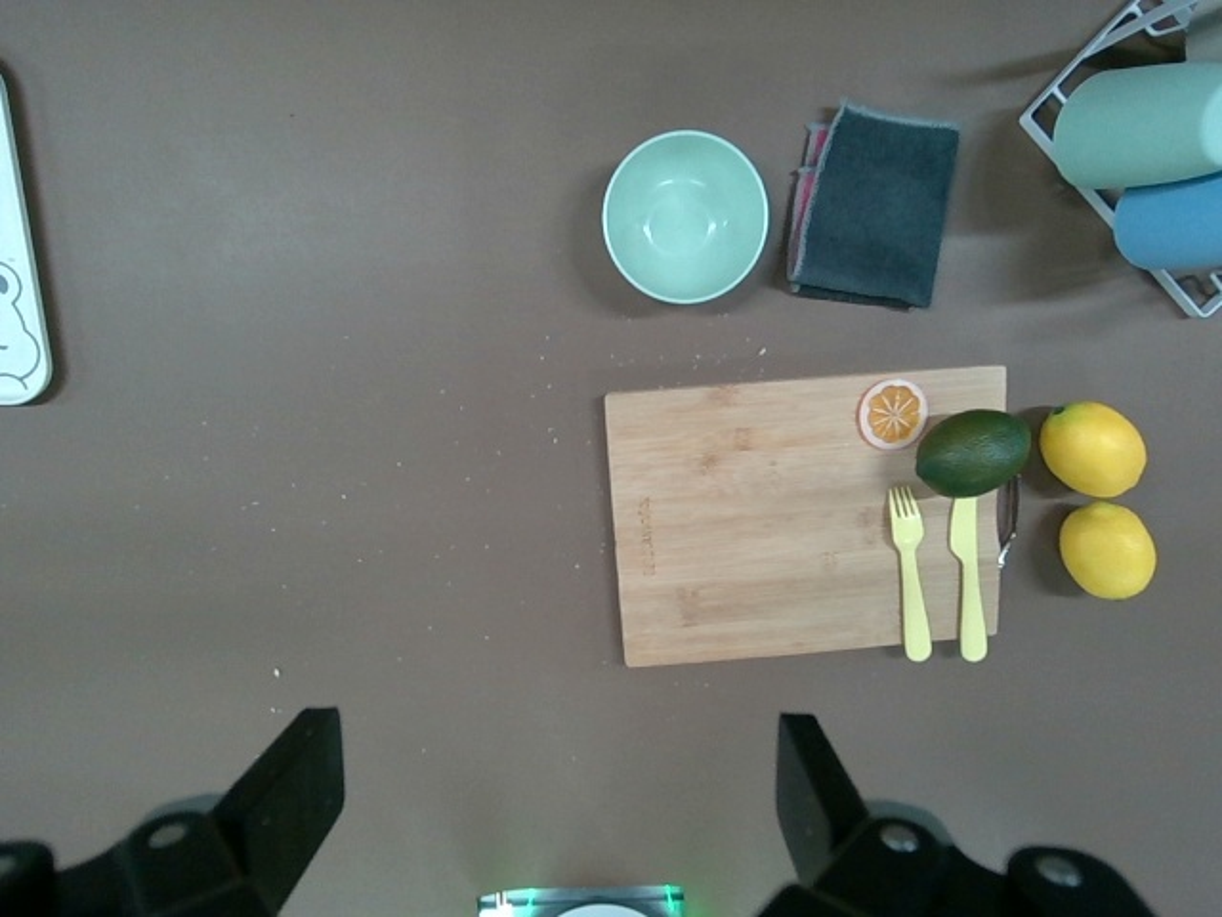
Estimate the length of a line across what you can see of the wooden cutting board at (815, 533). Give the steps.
Real size ≈ 23.6 cm
Opposite edges: (804, 380), (825, 651)
Size in the image = √((825 - 804)² + (651 - 380)²) = 272 px
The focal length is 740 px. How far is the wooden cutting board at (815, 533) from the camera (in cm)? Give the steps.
Distance from the camera = focal length × real size / size in the image = 740 × 23.6 / 272 = 64.2 cm
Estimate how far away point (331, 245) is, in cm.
57.8
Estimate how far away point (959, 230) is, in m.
0.59
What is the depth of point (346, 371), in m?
0.60
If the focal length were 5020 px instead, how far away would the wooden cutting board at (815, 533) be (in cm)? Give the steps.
Distance from the camera = focal length × real size / size in the image = 5020 × 23.6 / 272 = 435.6 cm
